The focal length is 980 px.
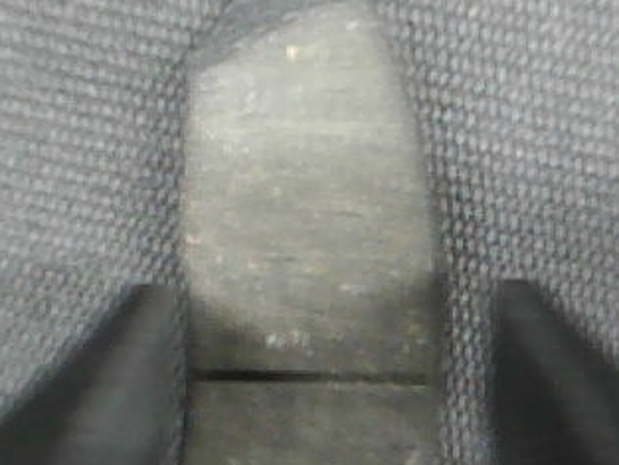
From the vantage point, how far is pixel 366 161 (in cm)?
13.4

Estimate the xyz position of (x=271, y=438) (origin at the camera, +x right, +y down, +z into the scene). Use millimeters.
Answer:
(-5, 28, 140)

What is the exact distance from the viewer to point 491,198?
150 mm

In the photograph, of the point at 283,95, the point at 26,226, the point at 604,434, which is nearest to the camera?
the point at 604,434

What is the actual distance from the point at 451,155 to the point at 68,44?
2.39 inches

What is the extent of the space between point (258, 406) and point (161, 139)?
0.042 m

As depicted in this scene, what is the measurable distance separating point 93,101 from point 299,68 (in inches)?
1.39

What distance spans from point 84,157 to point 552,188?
7.2 centimetres

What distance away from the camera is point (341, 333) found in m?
0.138

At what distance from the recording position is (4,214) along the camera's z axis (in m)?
0.154

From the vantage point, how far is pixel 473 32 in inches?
5.66

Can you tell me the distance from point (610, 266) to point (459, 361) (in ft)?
0.090

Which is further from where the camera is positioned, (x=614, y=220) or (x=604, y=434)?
(x=614, y=220)

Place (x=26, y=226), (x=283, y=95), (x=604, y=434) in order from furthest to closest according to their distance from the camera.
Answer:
1. (x=26, y=226)
2. (x=283, y=95)
3. (x=604, y=434)

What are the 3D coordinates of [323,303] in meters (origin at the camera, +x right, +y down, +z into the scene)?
(0.002, 0.010, 0.137)

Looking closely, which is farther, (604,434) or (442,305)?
(442,305)

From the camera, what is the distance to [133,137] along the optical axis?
15.0 cm

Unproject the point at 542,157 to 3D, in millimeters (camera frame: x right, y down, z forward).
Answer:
(35, -11, 148)

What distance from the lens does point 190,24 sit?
0.476 feet

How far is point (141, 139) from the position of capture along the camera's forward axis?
0.491 ft

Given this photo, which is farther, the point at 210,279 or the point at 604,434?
the point at 210,279

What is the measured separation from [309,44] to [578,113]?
0.044 metres

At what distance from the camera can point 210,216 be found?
0.135m
